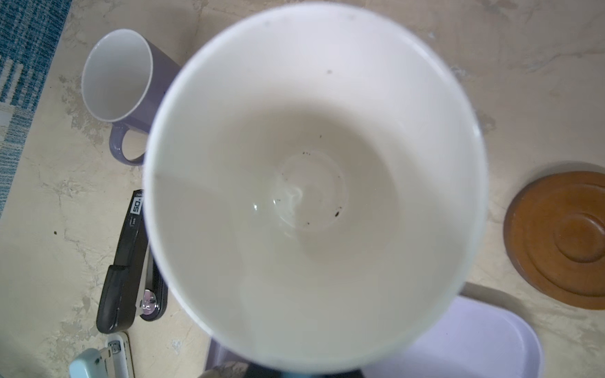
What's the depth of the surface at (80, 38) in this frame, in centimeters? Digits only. 36.7
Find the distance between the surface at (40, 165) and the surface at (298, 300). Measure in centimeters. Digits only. 51.1
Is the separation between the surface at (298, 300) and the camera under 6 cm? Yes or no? No
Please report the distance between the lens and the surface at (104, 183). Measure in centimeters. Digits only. 33.8
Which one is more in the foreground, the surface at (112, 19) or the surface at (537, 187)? surface at (537, 187)
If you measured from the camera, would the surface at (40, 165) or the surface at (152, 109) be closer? surface at (152, 109)
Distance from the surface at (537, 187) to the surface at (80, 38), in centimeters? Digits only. 63.2
